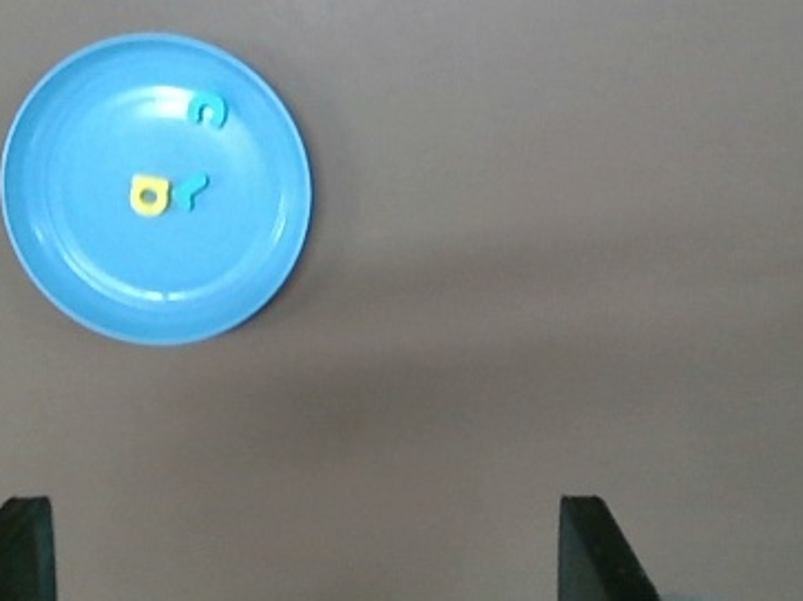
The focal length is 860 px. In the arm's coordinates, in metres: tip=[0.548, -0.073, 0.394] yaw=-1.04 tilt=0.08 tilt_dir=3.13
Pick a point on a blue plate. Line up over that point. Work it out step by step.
Blue plate: pixel (158, 175)
Spot straight below the gripper: (371, 192)
Gap right in the picture ≈ -0.139 m
Gap up in the picture ≈ 0.013 m
Picture right, in the arm's axes = (cos(yaw), sin(yaw)) = (cos(-1.04), sin(-1.04)) = (0.506, -0.862)
Picture up, in the arm's axes = (-sin(yaw), cos(yaw)) = (0.862, 0.506)
Move = gap right × picture right + gap up × picture up = -0.139 × (0.506, -0.862) + 0.013 × (0.862, 0.506) = (-0.059, 0.126) m
New position = tip + move = (0.548, -0.073) + (-0.059, 0.126) = (0.489, 0.053) m
Distance to move = √((-0.059)² + 0.126²) = 0.139 m
Lined up to begin with (within 0.02 m)? 0.139 ≥ 0.02, so no
